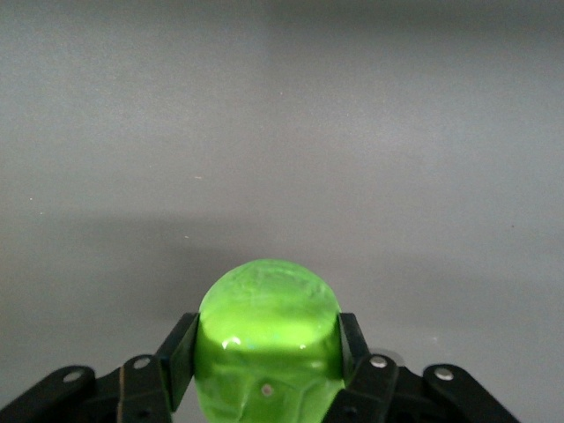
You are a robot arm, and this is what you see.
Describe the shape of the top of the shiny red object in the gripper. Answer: Rounded, but it's green, not red.
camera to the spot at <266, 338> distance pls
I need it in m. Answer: Roughly 0.125 m from the viewpoint.
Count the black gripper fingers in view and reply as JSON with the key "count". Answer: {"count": 2}
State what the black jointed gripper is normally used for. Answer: It is used for grasping and holding objects.
